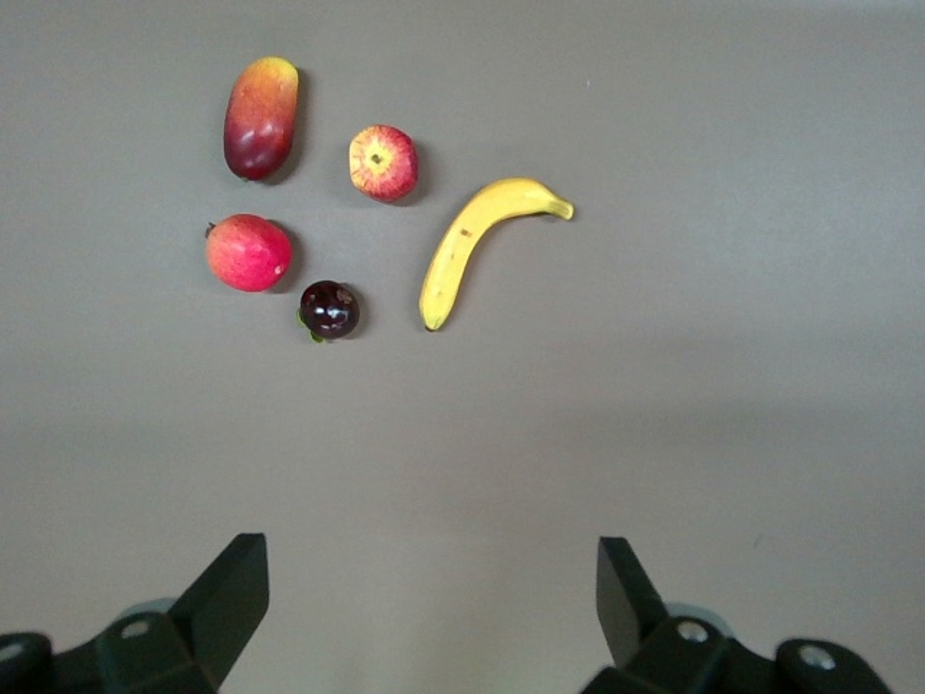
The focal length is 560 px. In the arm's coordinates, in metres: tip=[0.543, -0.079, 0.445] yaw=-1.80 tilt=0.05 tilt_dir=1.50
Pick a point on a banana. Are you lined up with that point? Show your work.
Banana: pixel (466, 233)
Going straight down, the gripper lands at: (477, 370)
Offset right in the picture ≈ -0.007 m
Offset up in the picture ≈ 0.142 m
Picture right, in the arm's axes = (cos(yaw), sin(yaw)) = (cos(-1.80), sin(-1.80)) = (-0.227, -0.974)
Picture up, in the arm's axes = (-sin(yaw), cos(yaw)) = (0.974, -0.227)
Move = offset right · picture right + offset up · picture up = -0.007 · (-0.227, -0.974) + 0.142 · (0.974, -0.227) = (0.140, -0.025) m
Target = tip + move = (0.543, -0.079) + (0.140, -0.025) = (0.683, -0.104) m
Distance to move = √(0.140² + (-0.025)²) = 0.142 m
Lined up (within 0.02 m)? 0.142 ≥ 0.02, so no
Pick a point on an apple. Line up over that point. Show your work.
Apple: pixel (383, 161)
Going straight down, the gripper lands at: (477, 370)
Offset right in the picture ≈ -0.082 m
Offset up in the picture ≈ 0.208 m
Picture right, in the arm's axes = (cos(yaw), sin(yaw)) = (cos(-1.80), sin(-1.80)) = (-0.227, -0.974)
Picture up, in the arm's axes = (-sin(yaw), cos(yaw)) = (0.974, -0.227)
Move = offset right · picture right + offset up · picture up = -0.082 · (-0.227, -0.974) + 0.208 · (0.974, -0.227) = (0.221, 0.033) m
Target = tip + move = (0.543, -0.079) + (0.221, 0.033) = (0.764, -0.046) m
Distance to move = √(0.221² + 0.033²) = 0.223 m
Lined up to begin with (within 0.02 m)? 0.223 ≥ 0.02, so no
